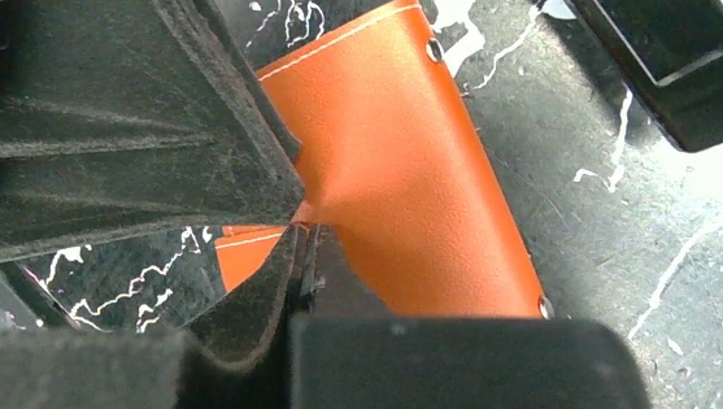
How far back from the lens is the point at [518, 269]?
14.3 centimeters
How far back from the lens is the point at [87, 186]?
10.9 centimeters
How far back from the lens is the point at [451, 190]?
14.4 centimeters
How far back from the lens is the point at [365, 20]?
14.3 centimeters
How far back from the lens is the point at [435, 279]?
14.7 centimeters
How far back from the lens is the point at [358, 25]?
14.4 centimeters
